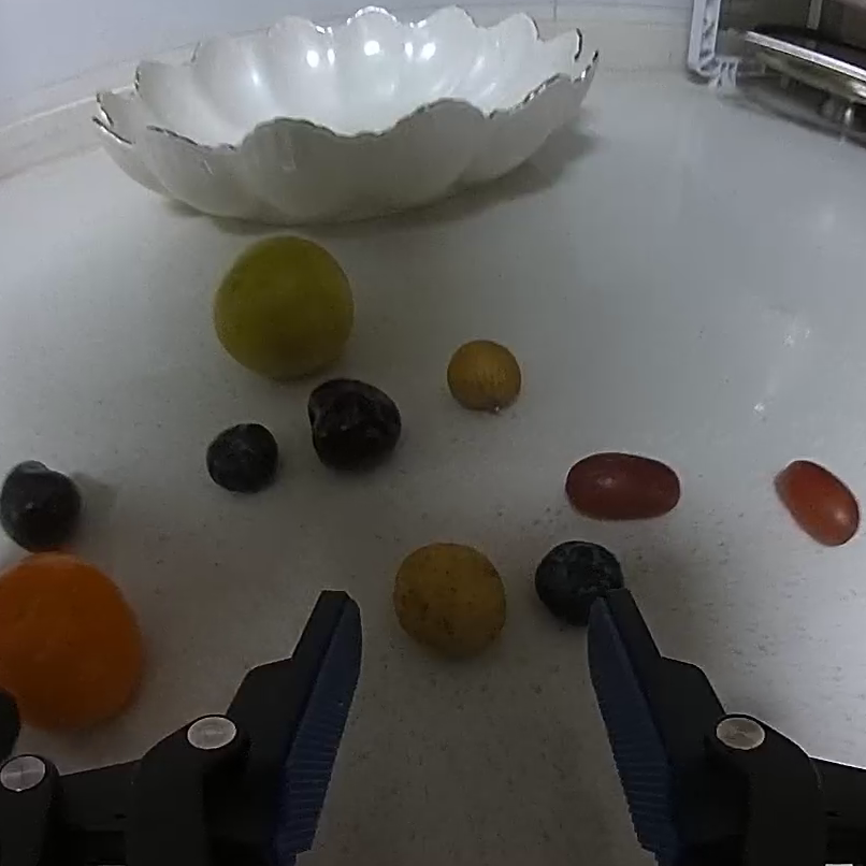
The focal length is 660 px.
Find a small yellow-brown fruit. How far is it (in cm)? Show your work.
Pixel: (449, 593)
Edge pixels: (393, 600), (505, 600)
Size in the image = 505 − 393 = 112 px
True size ≈ 2.5 cm
Distance = focal length × true size / size in the image = 660 × 2.5 / 112 = 14.7 cm
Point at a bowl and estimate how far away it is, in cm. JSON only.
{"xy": [371, 113], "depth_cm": 40.5}
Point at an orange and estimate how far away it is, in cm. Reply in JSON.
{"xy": [55, 628], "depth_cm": 11.7}
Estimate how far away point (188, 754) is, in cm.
6.9
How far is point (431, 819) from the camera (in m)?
0.12
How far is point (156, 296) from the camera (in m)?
0.27
